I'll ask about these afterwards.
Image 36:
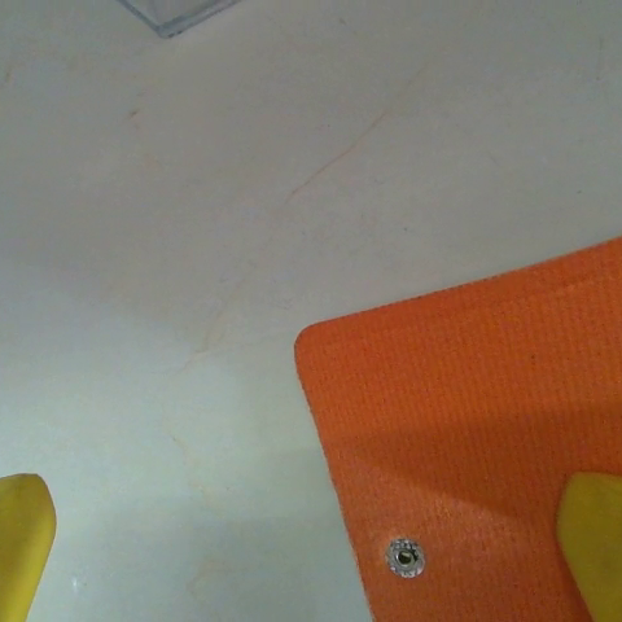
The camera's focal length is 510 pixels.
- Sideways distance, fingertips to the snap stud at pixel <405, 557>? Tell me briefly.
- About 2.1 cm right, I think.
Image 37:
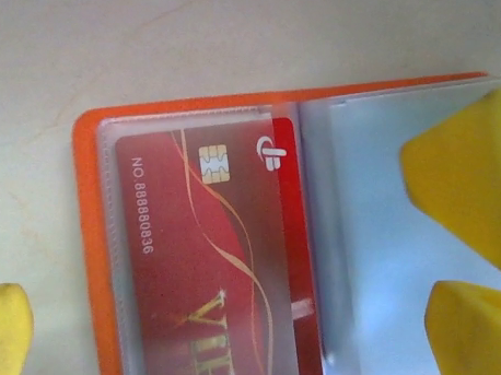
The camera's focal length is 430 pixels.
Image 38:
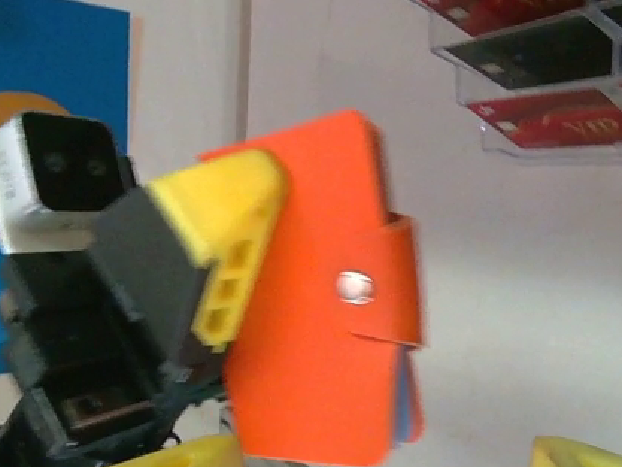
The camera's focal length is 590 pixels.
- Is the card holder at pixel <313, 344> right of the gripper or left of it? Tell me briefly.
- Confirmed: left.
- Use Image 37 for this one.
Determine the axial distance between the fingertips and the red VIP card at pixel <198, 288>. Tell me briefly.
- 2.5 cm forward.
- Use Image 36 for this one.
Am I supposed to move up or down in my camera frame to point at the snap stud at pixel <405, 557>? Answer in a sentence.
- Go down to aim at the snap stud at pixel <405, 557>.
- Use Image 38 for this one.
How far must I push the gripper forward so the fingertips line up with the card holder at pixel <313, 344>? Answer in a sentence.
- I'd say 7.9 cm.
